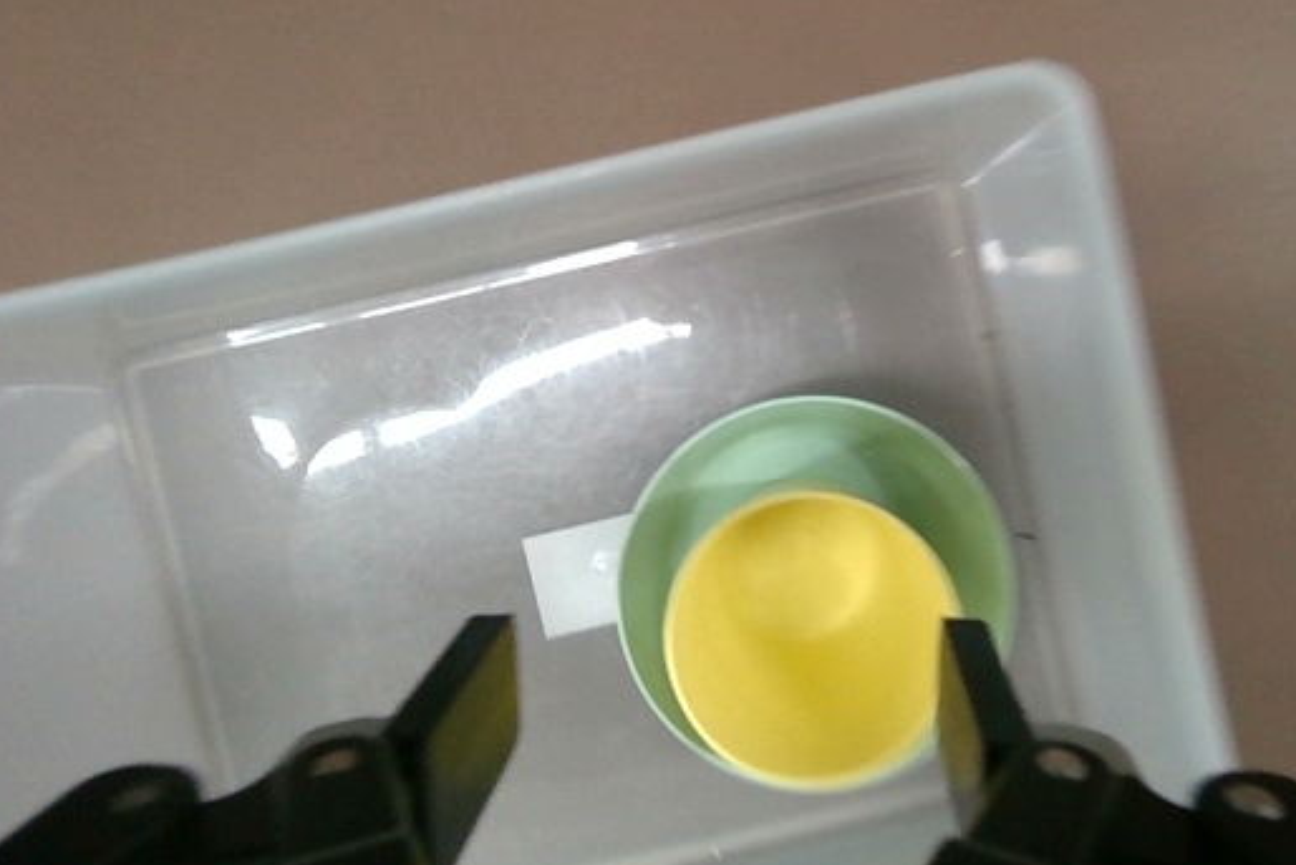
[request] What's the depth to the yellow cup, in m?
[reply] 0.291 m
